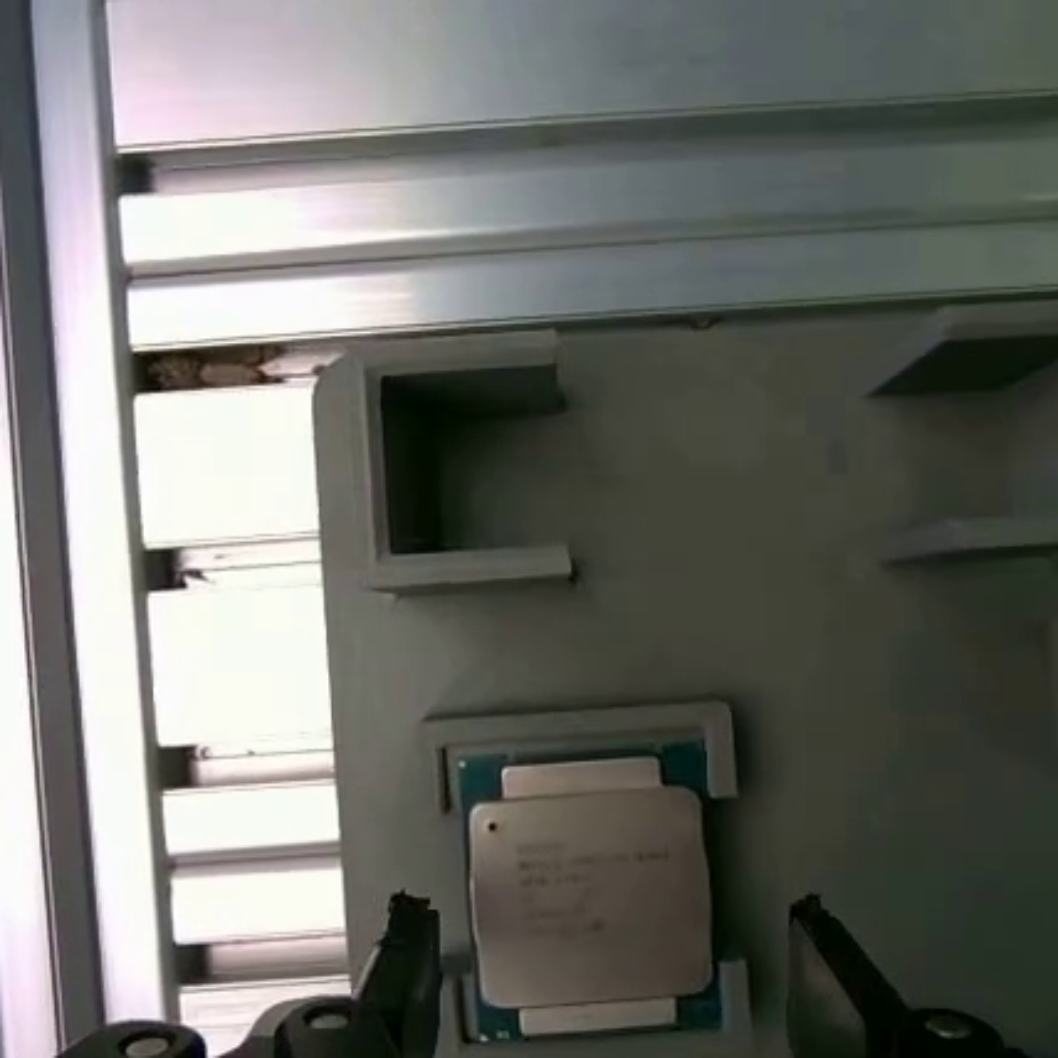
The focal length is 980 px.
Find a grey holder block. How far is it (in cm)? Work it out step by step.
Pixel: (416, 396)
Edges: (436, 342), (454, 586)
Span in pixels = √((454 − 436)² + (586 − 342)²) = 245 px
Real span ≈ 3.8 cm
Depth = focal length × real span / span in pixels = 980 × 3.8 / 245 = 15.2 cm
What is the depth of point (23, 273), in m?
0.196
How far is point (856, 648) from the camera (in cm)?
19.0
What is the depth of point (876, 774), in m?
0.190
